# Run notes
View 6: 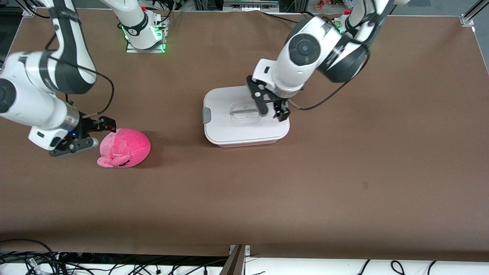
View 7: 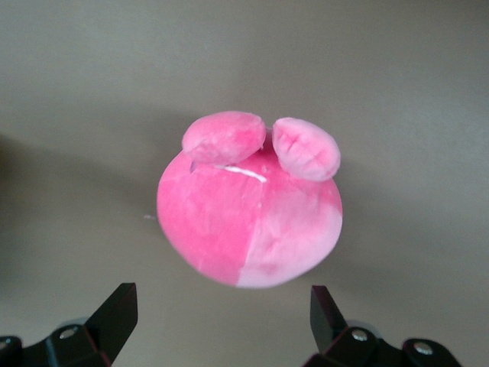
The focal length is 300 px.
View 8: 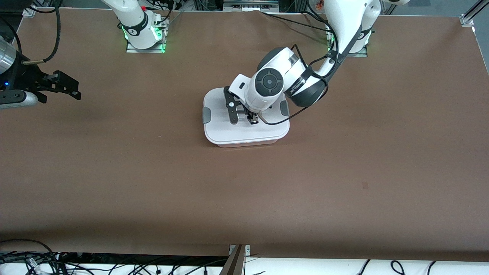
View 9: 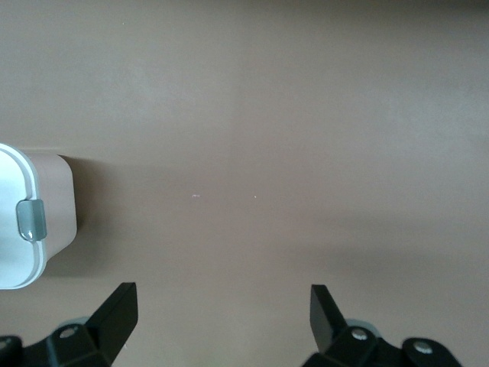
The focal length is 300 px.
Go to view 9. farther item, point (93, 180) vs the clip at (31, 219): Point (93, 180)
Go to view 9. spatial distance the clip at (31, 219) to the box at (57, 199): 3.4 inches
